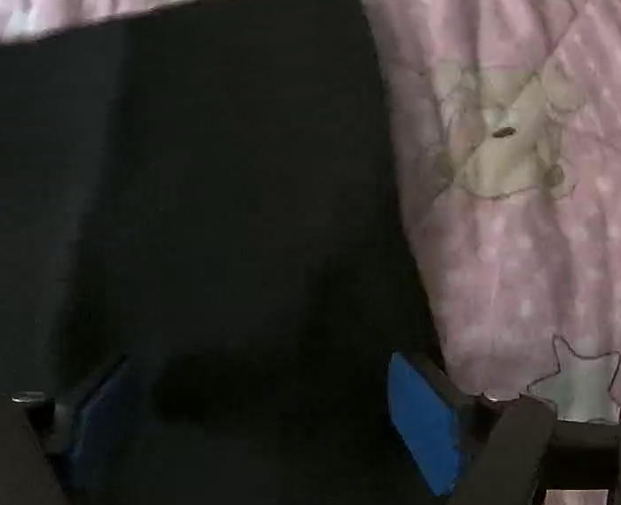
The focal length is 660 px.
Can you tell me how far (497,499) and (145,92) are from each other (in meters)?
0.18

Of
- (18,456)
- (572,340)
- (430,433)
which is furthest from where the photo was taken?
(572,340)

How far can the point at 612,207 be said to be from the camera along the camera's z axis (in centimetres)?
18.3

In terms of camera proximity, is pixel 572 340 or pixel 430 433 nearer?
pixel 430 433

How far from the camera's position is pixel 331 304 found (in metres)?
0.17

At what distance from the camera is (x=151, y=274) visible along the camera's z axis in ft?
0.59

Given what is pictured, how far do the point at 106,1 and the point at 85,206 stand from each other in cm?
9.5

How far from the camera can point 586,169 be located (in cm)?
19.0

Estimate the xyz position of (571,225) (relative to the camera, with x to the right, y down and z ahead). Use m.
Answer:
(0.076, -0.008, 0.181)

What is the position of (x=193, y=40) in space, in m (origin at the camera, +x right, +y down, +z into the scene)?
(-0.040, -0.074, 0.221)

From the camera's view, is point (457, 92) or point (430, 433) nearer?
point (430, 433)

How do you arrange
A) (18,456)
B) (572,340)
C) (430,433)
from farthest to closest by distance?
(572,340), (430,433), (18,456)

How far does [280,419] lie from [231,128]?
94mm

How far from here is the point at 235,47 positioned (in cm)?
21.8

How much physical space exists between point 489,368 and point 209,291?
2.99 inches

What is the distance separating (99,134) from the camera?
203 mm

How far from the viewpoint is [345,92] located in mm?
206

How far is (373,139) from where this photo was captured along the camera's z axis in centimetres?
19.7

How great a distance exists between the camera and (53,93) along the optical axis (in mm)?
213

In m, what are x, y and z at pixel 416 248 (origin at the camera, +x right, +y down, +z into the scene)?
(0.029, -0.001, 0.182)

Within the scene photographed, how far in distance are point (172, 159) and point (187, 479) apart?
9.7 centimetres
